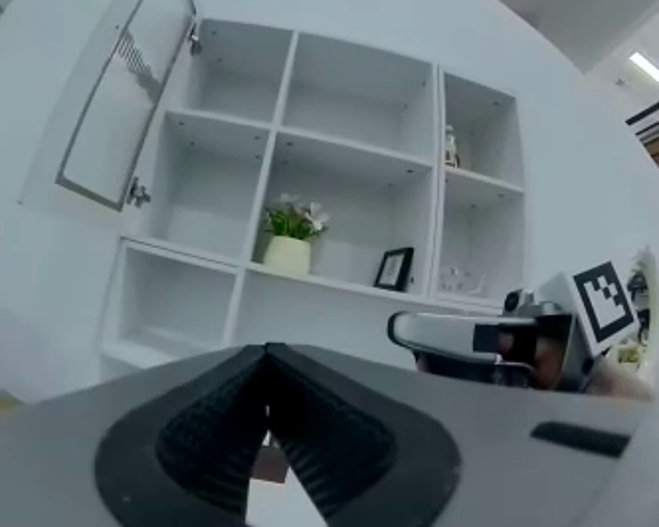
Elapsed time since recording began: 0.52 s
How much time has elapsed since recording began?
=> 0.52 s
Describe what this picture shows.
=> A wrist or hand-held gripper camera looks up at a white wall shelving unit holding a few decorations, with a second gripper-like device bearing a black-and-white marker on the right.
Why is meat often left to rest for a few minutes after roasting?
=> Resting helps the meat hold on to its juices when it is cut.
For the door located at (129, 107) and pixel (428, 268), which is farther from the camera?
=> pixel (428, 268)
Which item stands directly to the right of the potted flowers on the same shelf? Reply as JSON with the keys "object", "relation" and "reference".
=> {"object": "black picture frame", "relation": "right of", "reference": "potted flowers"}
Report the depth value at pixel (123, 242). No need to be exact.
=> 55 cm
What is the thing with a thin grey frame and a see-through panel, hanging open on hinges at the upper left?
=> A glass cabinet door
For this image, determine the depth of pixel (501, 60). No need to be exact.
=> 111 cm
